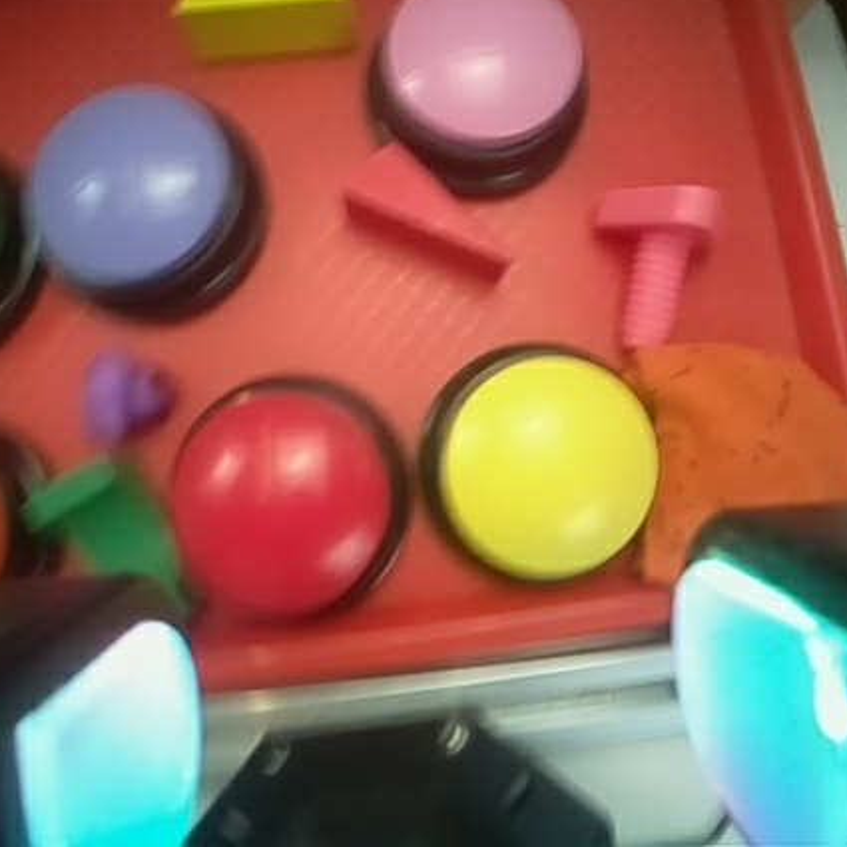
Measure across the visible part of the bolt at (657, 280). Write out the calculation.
Real span ≈ 6.2 cm
Edges: (657, 188), (657, 343)
Apparent span = 343 − 188 = 155 px
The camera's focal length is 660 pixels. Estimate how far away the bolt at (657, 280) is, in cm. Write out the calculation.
Distance from the camera = focal length × real span ÷ apparent span = 660 × 6.2 ÷ 155 = 26.4 cm
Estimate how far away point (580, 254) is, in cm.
27.7
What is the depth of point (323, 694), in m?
0.245
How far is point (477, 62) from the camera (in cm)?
24.5
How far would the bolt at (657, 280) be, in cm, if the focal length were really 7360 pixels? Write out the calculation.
Distance from the camera = focal length × real span ÷ apparent span = 7360 × 6.2 ÷ 155 = 294.4 cm
